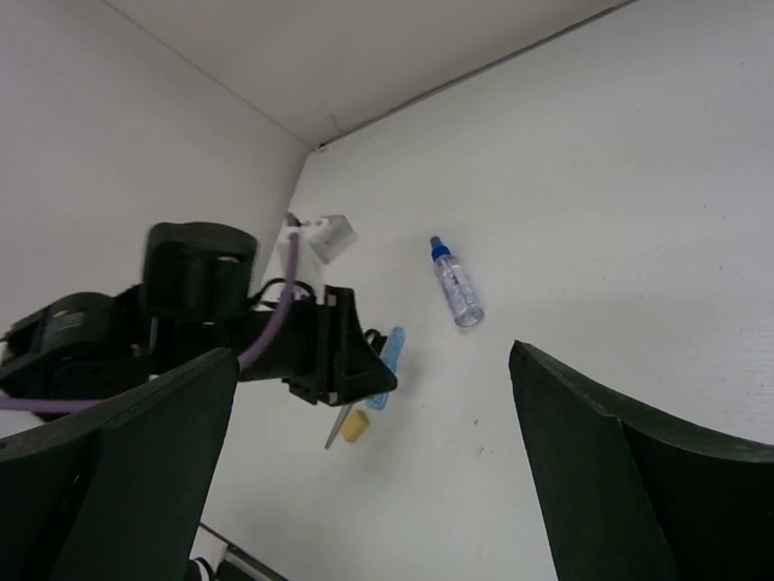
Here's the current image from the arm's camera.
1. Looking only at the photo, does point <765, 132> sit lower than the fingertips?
no
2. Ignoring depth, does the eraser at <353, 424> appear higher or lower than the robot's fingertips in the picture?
lower
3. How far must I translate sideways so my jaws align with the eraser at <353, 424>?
left by 0.035 meters
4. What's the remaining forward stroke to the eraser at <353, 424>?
about 0.158 meters
